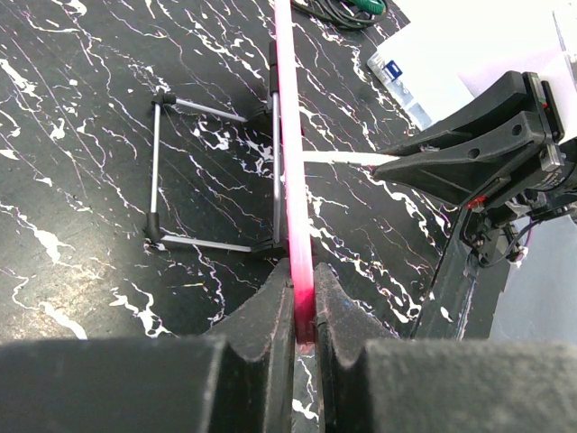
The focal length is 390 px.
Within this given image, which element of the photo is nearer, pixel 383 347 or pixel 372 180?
pixel 383 347

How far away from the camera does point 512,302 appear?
0.593 meters

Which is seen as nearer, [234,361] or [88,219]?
[234,361]

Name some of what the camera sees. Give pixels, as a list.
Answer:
- wire stand (156, 162)

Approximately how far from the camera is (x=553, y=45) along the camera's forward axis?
0.672 meters

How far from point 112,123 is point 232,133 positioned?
0.397ft

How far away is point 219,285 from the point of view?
1.211 ft

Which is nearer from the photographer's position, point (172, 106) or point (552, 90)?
point (552, 90)

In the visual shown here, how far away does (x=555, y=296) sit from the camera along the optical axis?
2.194 ft

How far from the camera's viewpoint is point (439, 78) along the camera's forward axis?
0.633m

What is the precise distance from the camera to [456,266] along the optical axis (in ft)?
1.820

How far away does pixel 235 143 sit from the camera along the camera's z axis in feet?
1.427

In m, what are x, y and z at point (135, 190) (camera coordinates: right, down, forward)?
(-0.138, -0.023, 0.362)

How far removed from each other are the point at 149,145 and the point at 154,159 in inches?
0.62

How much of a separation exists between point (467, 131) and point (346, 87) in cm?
30.6

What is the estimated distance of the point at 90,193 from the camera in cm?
34.1

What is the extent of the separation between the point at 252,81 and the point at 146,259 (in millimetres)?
255

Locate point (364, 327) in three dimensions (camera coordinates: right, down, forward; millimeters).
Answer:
(16, 23, 80)
